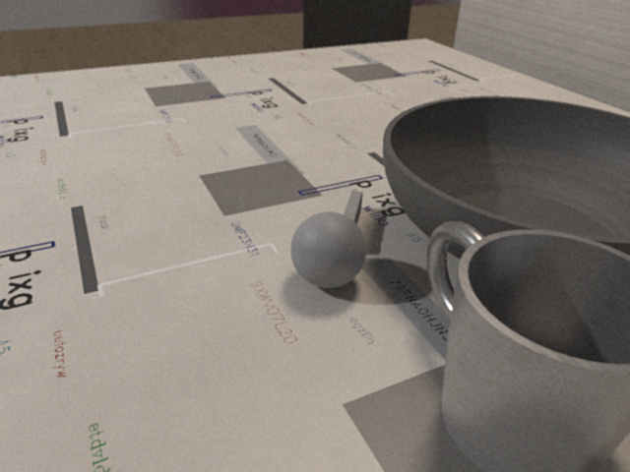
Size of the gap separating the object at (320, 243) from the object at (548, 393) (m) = 0.035
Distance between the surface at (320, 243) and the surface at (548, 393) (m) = 0.135
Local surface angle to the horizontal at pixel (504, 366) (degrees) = 87
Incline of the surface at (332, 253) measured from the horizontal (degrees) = 60
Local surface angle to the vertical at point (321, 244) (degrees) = 41
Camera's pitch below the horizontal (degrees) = 33
